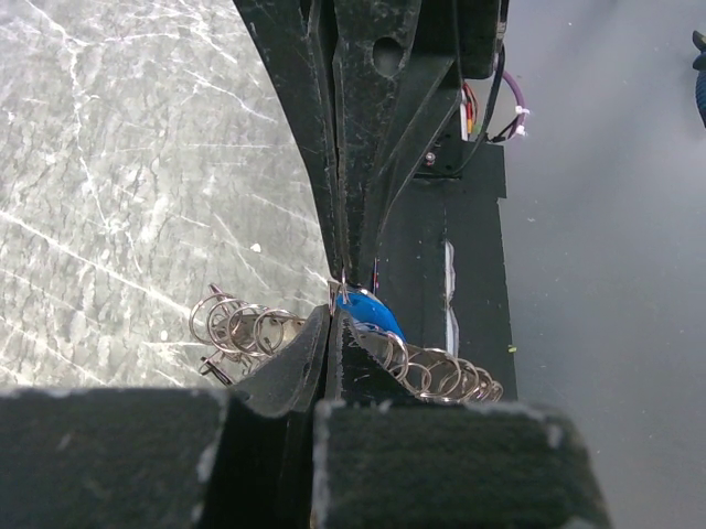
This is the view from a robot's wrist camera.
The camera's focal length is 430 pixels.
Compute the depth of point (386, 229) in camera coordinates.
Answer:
15.7 inches
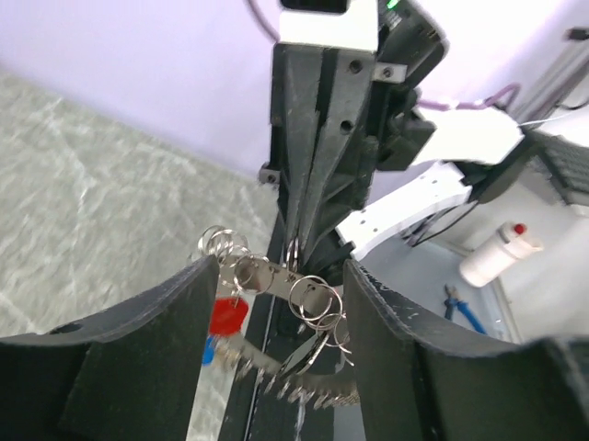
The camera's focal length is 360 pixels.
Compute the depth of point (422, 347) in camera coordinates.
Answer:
2.4 inches
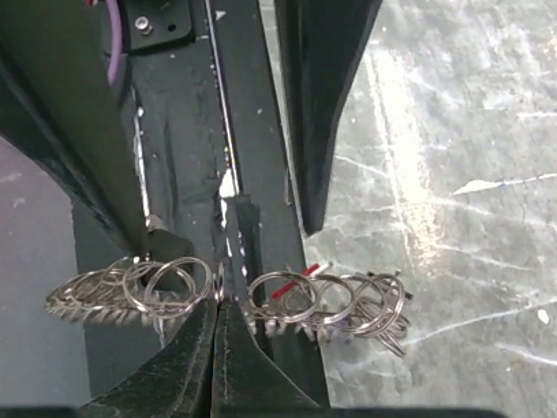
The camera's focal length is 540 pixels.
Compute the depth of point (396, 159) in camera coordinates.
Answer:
14.3 inches
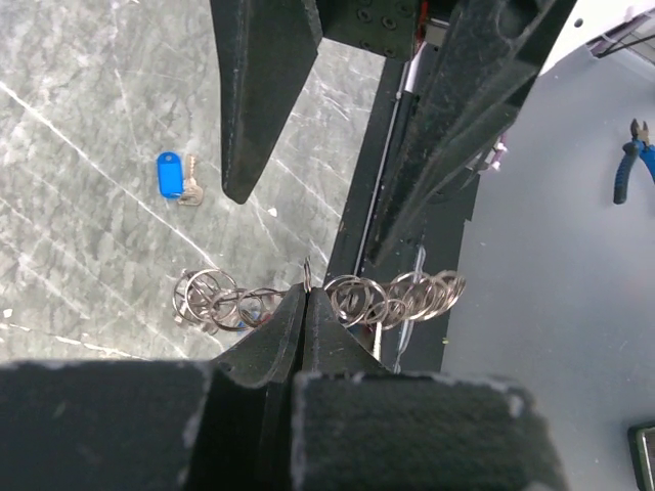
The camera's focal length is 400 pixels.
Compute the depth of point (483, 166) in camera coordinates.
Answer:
20.0 inches
